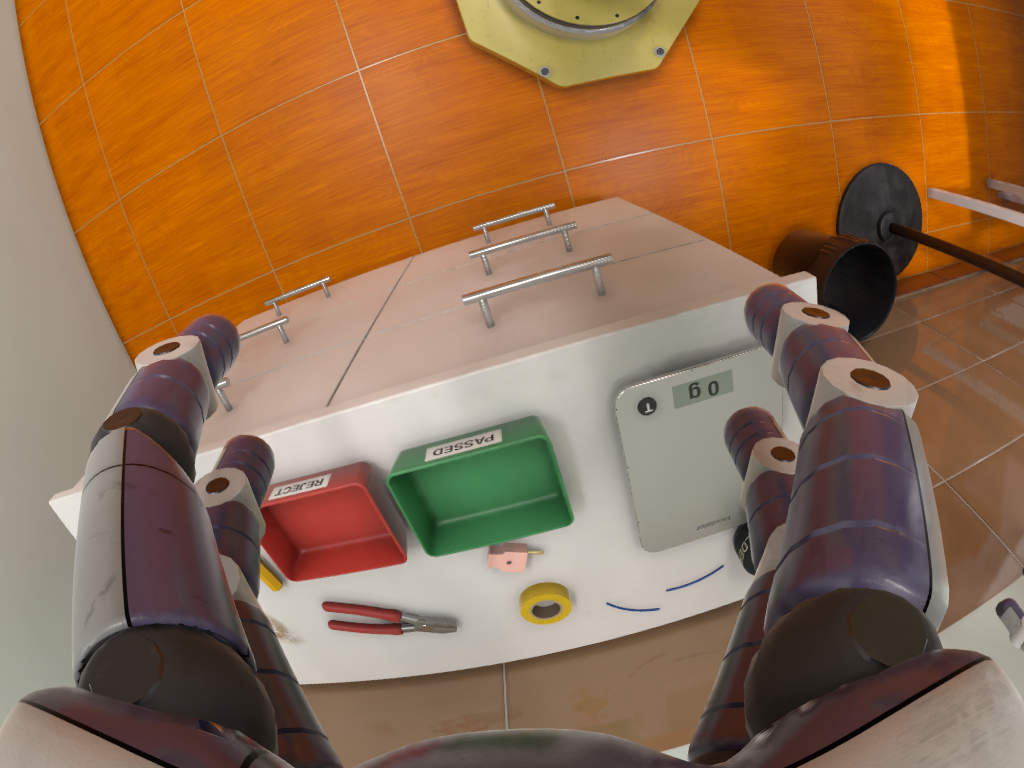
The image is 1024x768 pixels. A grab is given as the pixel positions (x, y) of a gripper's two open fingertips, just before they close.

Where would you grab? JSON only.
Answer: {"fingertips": [[510, 603], [578, 594]]}

